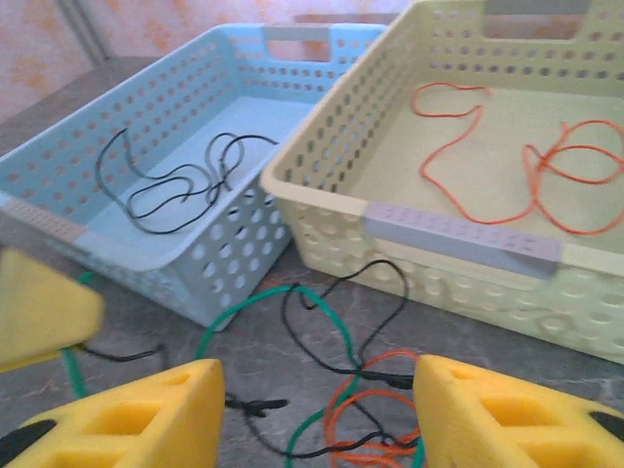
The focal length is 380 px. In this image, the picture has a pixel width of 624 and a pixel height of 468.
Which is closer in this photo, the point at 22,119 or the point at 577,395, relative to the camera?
the point at 577,395

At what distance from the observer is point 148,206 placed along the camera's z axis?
0.344 meters

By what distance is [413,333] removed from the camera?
0.220 meters

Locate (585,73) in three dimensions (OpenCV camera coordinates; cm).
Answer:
(23.9, -13.9, 33.4)

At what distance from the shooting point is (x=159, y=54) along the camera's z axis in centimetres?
63.2

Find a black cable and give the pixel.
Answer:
(175, 185)

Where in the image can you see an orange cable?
(464, 137)

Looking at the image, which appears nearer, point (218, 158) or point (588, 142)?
point (588, 142)

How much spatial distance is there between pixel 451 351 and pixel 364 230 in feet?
0.294

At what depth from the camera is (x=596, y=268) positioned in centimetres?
13.5

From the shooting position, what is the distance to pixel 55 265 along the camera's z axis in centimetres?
31.6

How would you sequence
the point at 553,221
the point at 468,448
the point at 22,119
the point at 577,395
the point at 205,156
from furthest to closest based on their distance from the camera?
the point at 22,119 → the point at 205,156 → the point at 553,221 → the point at 577,395 → the point at 468,448

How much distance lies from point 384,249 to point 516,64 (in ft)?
0.904

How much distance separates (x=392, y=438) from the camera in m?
0.183

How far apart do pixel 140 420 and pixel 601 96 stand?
0.420 meters

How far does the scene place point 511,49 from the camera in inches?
13.73

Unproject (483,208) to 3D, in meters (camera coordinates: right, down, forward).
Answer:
(0.119, -0.016, 0.270)

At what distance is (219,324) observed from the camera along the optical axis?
236 millimetres

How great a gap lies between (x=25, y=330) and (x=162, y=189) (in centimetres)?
26.1
